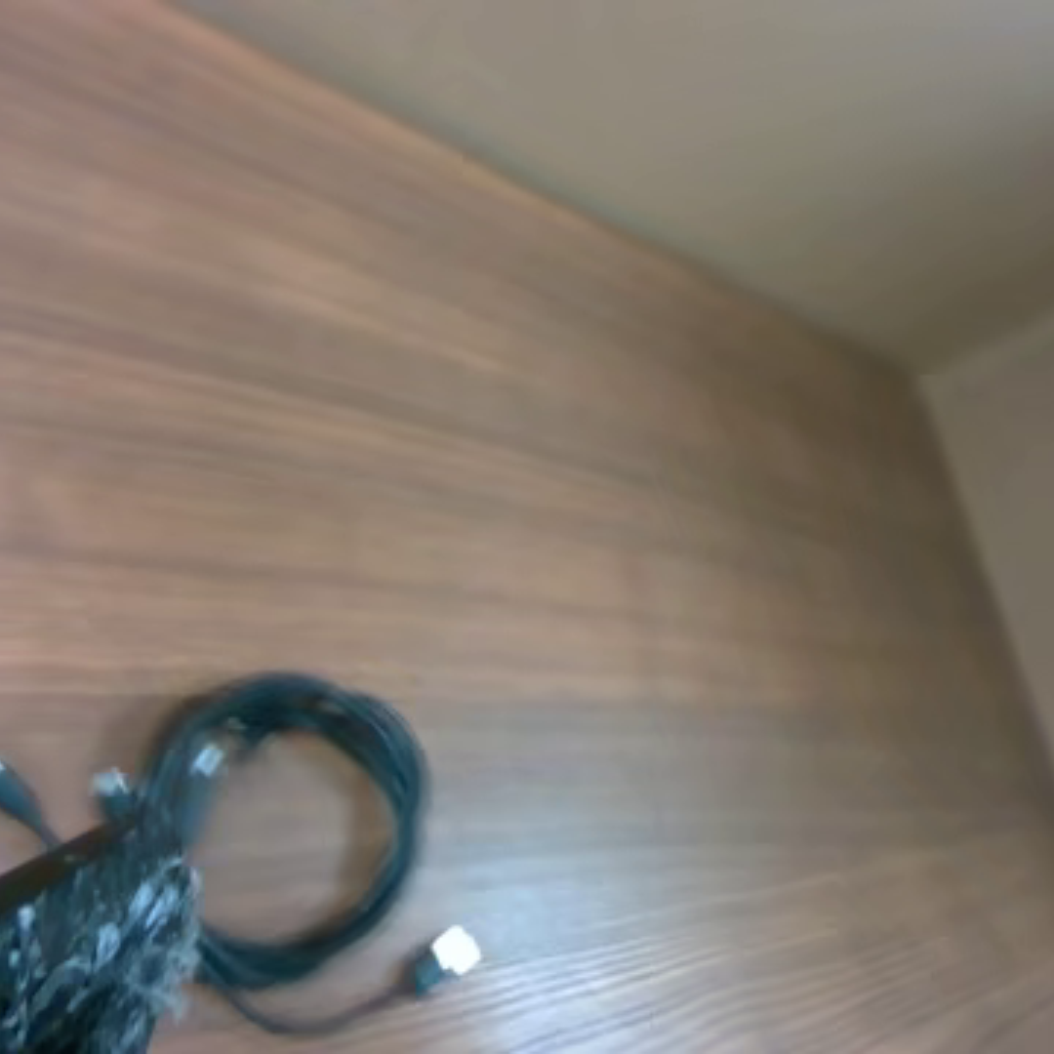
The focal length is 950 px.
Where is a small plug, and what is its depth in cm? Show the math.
Pixel: (452, 955)
Endpoints: (414, 993), (470, 938)
Apparent size = sqrt((470 - 414)^2 + (993 - 938)^2) = 78 px
True size ≈ 3.2 cm
Distance from the camera = focal length * true size / apparent size = 950 * 3.2 / 78 = 39.0 cm
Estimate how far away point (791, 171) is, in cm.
75.7
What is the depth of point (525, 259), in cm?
65.7
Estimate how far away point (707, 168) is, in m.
0.74
